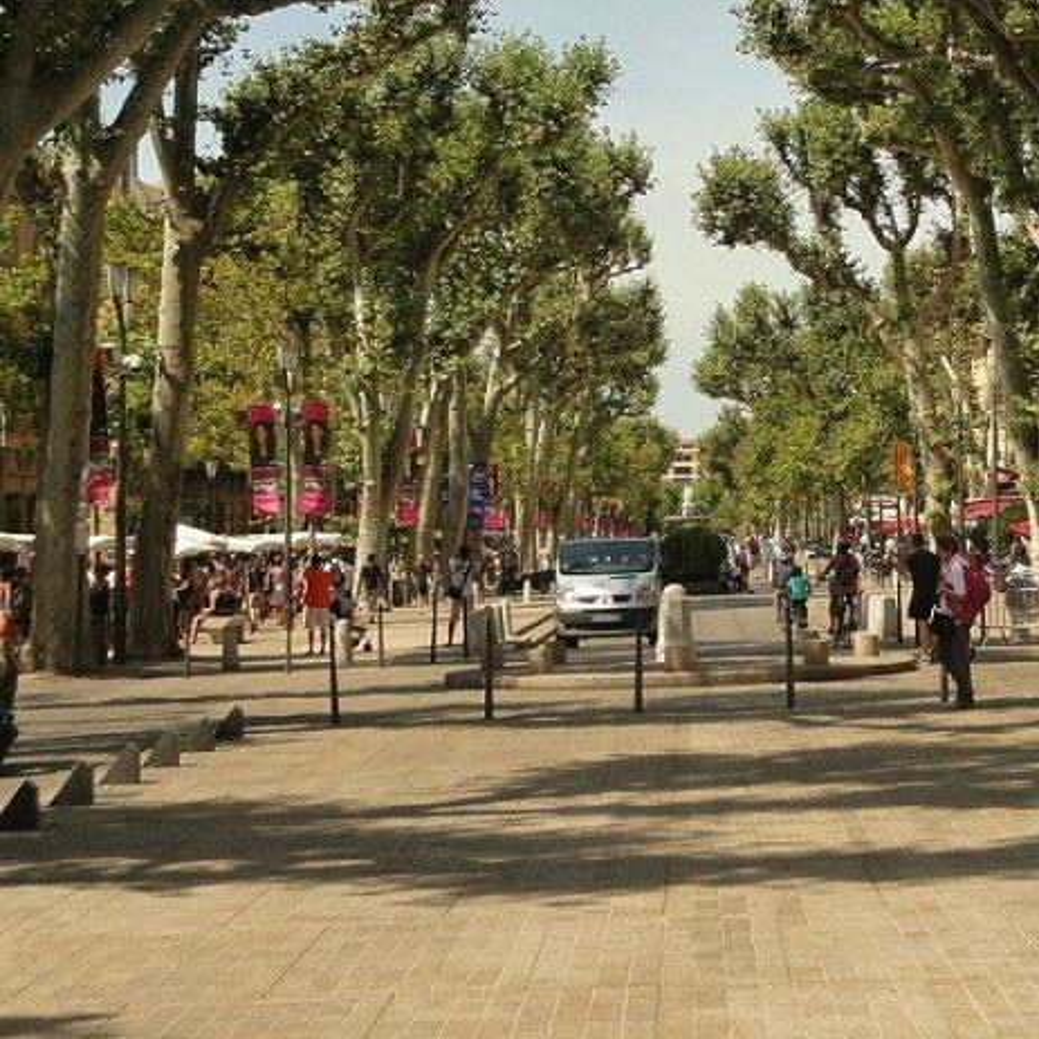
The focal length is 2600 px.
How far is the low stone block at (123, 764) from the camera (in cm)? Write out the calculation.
Edges: (99, 776), (141, 776)
True span ~ 29.1 cm
Span in the image = 141 - 99 = 42 px
Distance from the camera = focal length * true span / span in the image = 2600 * 29.1 / 42 = 1801.4 cm
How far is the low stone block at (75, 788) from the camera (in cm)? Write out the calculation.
Edges: (78, 762), (78, 807)
True span ~ 28.0 cm
Span in the image = 807 - 762 = 45 px
Distance from the camera = focal length * true span / span in the image = 2600 * 28.0 / 45 = 1617.8 cm
